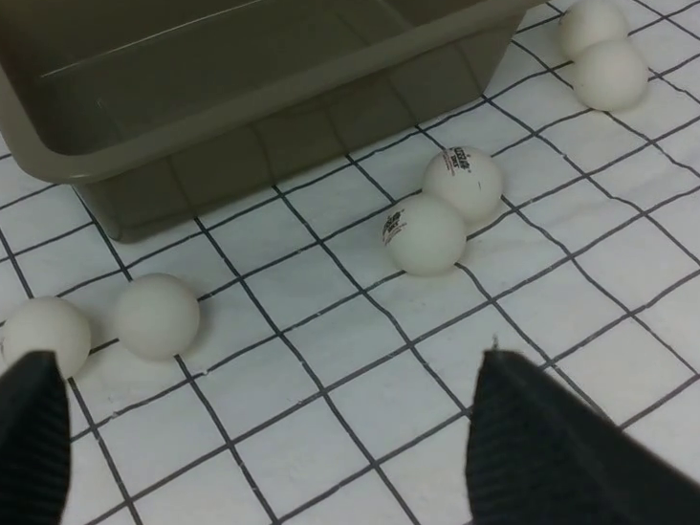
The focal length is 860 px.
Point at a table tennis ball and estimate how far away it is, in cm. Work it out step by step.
Position in the image: (423, 229)
Edges: (394, 206), (453, 265)
Size in pixels = √((453 - 394)² + (265 - 206)²) = 83 px
Physical size ≈ 3.9 cm
Distance = focal length · physical size / size in pixels = 860 · 3.9 / 83 = 40.4 cm
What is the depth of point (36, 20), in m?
0.525
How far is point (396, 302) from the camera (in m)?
0.416
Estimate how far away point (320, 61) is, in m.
0.535
